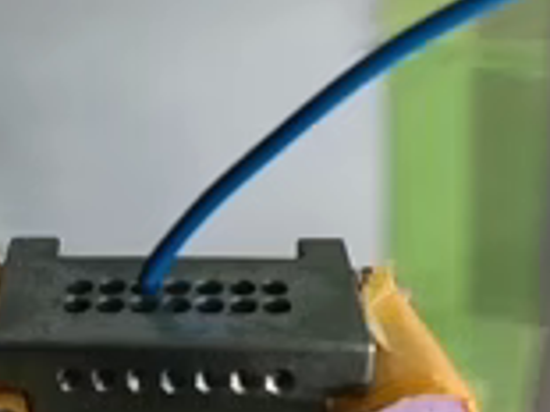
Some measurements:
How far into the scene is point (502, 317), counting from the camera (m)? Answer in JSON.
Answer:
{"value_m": 0.384}
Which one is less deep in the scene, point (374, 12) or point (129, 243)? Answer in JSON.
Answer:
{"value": "point (374, 12)"}
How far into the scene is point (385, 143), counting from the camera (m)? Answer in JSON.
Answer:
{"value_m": 0.365}
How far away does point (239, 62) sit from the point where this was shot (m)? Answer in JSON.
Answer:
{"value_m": 0.367}
